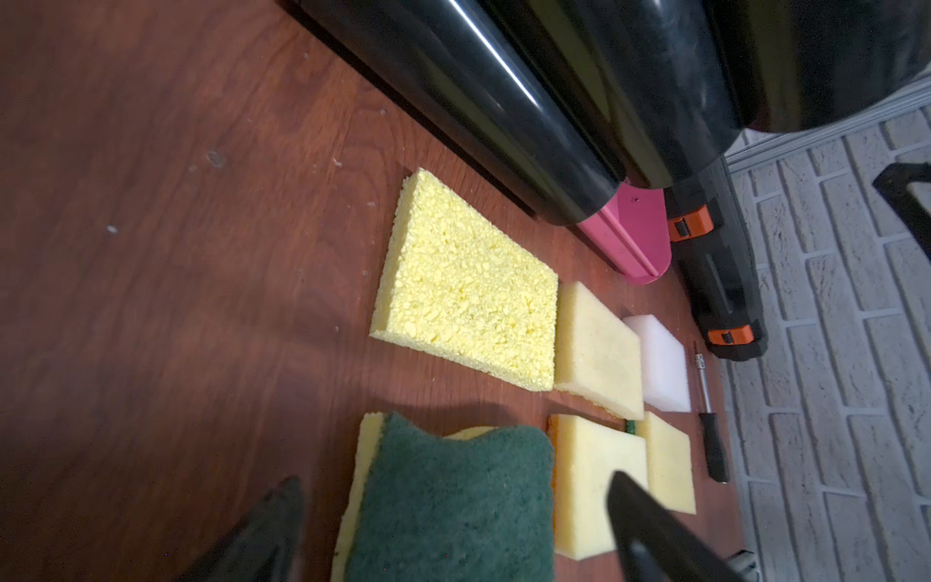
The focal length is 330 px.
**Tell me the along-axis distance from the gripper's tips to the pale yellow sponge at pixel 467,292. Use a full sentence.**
The approach-axis offset between the TCP and the pale yellow sponge at pixel 467,292 is 0.082 meters.

